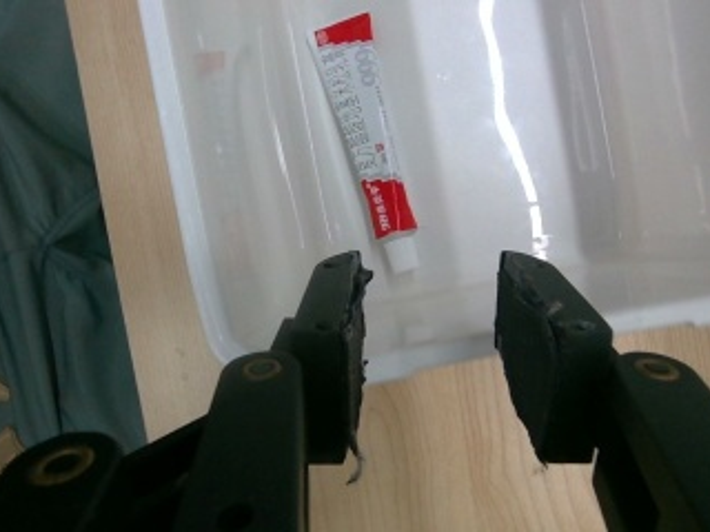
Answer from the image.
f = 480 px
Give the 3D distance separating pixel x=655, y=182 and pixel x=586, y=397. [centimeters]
20.5 cm.

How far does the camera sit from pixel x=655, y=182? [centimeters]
23.1 cm.

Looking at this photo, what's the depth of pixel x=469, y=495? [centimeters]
24.9 cm.

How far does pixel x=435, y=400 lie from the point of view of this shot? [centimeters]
25.0 cm.

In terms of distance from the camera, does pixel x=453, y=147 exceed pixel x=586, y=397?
Yes.

